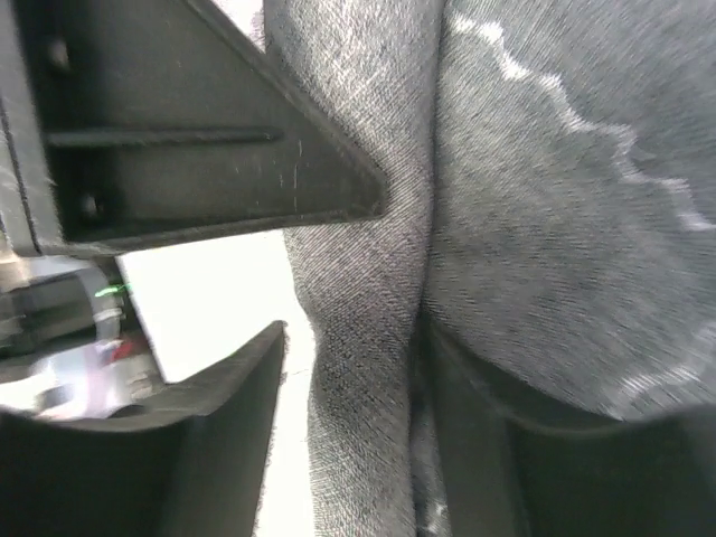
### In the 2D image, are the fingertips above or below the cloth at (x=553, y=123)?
below

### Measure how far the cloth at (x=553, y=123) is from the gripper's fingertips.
0.086 m

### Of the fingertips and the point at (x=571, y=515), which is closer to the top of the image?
the fingertips

